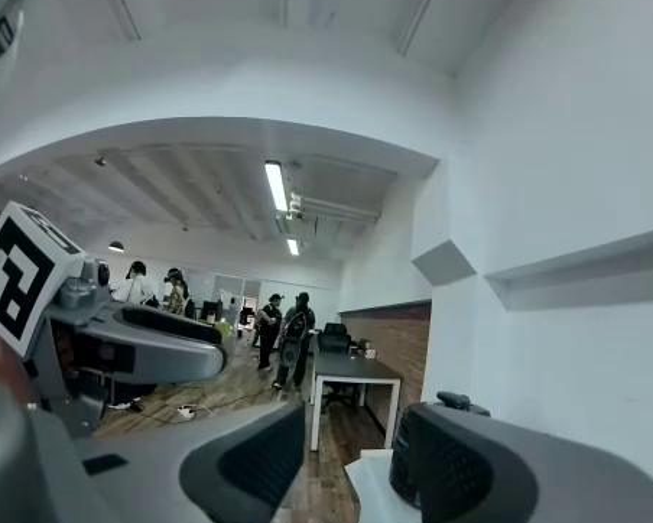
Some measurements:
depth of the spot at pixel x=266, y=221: 4721 mm
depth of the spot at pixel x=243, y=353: 4549 mm
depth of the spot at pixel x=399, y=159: 1154 mm
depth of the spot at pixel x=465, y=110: 1092 mm
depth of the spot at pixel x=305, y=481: 1096 mm
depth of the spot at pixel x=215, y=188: 3654 mm
